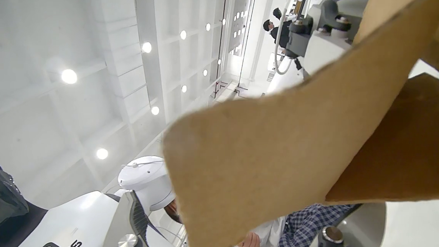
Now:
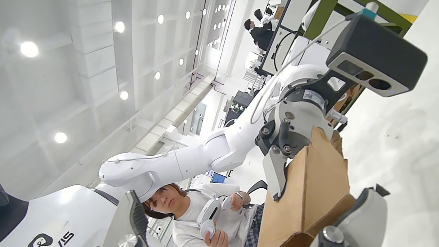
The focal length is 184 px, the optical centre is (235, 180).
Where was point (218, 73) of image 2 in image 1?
[241, 79]
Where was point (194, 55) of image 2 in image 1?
[217, 65]
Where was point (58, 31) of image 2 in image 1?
[92, 57]
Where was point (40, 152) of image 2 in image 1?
[86, 168]
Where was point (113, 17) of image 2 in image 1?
[140, 39]
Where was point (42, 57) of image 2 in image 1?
[81, 83]
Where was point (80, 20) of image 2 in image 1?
[111, 45]
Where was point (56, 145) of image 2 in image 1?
[99, 161]
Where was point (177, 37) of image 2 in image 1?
[200, 50]
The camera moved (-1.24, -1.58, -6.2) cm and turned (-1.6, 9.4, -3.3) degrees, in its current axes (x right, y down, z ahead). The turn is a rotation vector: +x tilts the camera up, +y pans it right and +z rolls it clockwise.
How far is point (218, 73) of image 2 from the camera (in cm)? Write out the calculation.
Match in image 1: (241, 79)
Lens distortion: small
Corrected for the turn = (241, 79) rotated by (1.6, -9.4, 3.3) degrees = (217, 71)
Disparity in y = 71 - 73 = -2 px, too small to triangulate
Depth ≈ 638.9 cm
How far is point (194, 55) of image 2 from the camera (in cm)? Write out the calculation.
Match in image 1: (217, 65)
Lens distortion: small
Corrected for the turn = (217, 65) rotated by (1.6, -9.4, 3.3) degrees = (192, 53)
Disparity in x = 192 - 194 = -2 px, too small to triangulate
Depth ≈ 612.1 cm
